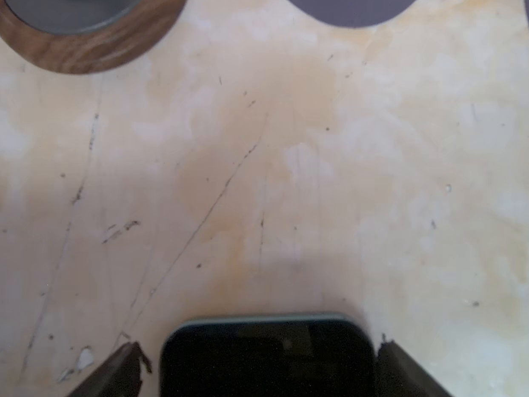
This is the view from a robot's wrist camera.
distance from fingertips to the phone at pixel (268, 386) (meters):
0.012
